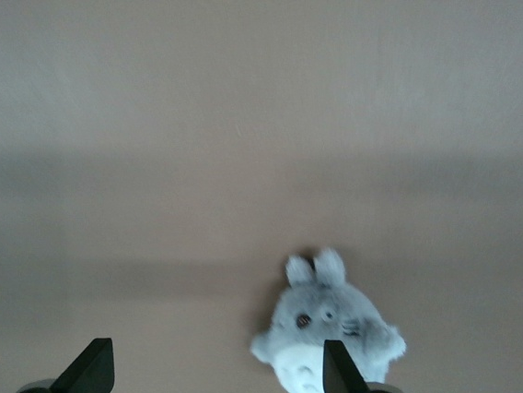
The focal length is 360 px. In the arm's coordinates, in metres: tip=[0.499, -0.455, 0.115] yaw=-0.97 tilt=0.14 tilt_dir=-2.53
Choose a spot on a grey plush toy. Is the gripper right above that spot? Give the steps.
Grey plush toy: at (322, 308)
Where the gripper would land: (226, 269)
Offset right in the image ~ 0.065 m
Offset up in the image ~ -0.013 m
Image right, in the arm's axes = (cos(yaw), sin(yaw)) = (cos(-0.97), sin(-0.97)) = (0.565, -0.825)
Image up, in the arm's axes = (-sin(yaw), cos(yaw)) = (0.825, 0.565)
Move = offset right * image right + offset up * image up = 0.065 * (0.565, -0.825) + (-0.013) * (0.825, 0.565) = (0.026, -0.061) m
Target = tip + move = (0.499, -0.455) + (0.026, -0.061) = (0.525, -0.516) m
Distance to move = sqrt(0.026**2 + (-0.061)**2) = 0.066 m
Lined up (within 0.02 m)? 0.066 >= 0.02, so no
